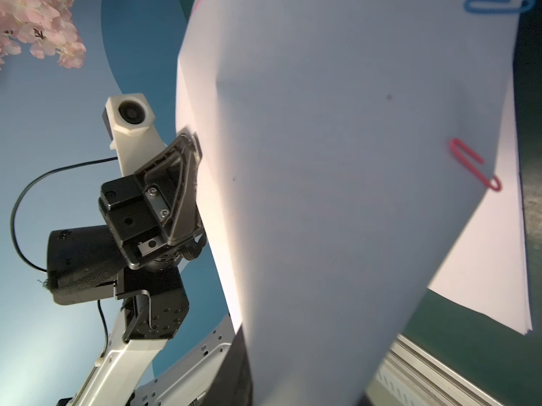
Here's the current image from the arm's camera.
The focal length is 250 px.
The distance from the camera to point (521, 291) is 17 centimetres.
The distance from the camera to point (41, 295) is 60 centimetres.
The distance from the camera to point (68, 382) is 65 centimetres.
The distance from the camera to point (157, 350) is 31 centimetres.
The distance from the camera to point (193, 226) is 20 centimetres.
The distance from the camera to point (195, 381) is 42 centimetres.
